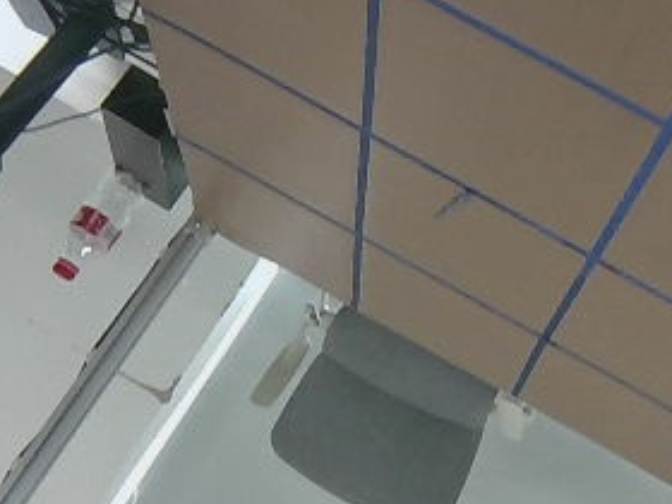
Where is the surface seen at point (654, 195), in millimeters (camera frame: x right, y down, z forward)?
(249, -45, 864)

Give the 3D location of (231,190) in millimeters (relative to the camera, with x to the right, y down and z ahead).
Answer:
(-123, -72, 1370)

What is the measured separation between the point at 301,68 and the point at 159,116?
44.0cm

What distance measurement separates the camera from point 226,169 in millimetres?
1319

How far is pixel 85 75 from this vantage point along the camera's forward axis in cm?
147.5

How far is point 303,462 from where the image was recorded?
2302 millimetres

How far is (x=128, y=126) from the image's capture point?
1422 mm

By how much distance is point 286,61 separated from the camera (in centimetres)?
102.1

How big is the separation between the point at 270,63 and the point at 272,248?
0.46 metres

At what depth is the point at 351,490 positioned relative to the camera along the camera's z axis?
2.27m

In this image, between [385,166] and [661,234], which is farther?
[385,166]

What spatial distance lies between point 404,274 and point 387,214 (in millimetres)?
129

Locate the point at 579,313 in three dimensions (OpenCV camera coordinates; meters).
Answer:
(0.247, 0.061, 1.119)

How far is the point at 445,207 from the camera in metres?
1.09

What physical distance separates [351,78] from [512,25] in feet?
0.72

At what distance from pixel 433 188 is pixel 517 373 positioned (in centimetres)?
38.2

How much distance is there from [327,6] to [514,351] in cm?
54.8

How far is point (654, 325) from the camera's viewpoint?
1.05 metres

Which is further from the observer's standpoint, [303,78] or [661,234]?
[303,78]

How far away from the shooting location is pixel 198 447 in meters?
2.43
